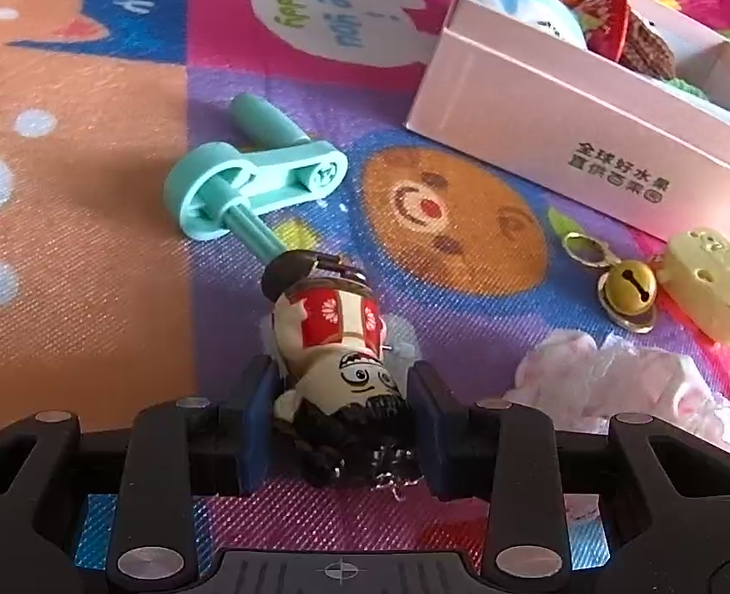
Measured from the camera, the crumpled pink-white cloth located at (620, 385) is sixteen centimetres away.
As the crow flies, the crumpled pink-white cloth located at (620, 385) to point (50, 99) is twenty-three centimetres.
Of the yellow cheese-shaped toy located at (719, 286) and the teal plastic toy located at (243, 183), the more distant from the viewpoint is the yellow cheese-shaped toy.
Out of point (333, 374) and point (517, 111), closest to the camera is point (333, 374).
